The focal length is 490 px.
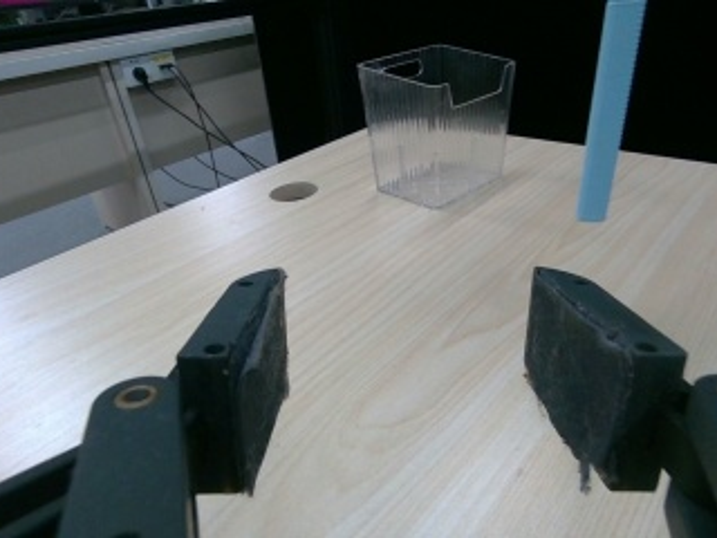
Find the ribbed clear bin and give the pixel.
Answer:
(438, 124)

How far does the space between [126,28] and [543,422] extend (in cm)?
108.9

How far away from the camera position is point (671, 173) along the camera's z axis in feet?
1.459

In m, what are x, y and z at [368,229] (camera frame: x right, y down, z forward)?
(0.009, -0.032, 0.405)

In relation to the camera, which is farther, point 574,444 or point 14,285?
point 14,285

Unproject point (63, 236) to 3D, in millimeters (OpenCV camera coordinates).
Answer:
(-1145, -126, 1911)

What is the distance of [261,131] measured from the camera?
5.665ft

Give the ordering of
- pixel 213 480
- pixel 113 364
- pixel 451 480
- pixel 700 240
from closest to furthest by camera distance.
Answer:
pixel 213 480
pixel 451 480
pixel 113 364
pixel 700 240

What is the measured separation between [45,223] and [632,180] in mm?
2218

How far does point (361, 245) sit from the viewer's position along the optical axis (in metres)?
0.384

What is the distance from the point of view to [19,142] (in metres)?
1.209

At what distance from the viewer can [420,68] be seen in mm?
461

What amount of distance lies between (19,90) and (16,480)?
143.3 cm

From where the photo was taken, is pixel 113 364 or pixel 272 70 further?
pixel 272 70

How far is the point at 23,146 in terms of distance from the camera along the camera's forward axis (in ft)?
4.004

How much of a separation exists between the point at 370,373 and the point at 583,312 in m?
0.191

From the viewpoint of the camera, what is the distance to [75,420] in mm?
255

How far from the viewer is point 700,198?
0.399m
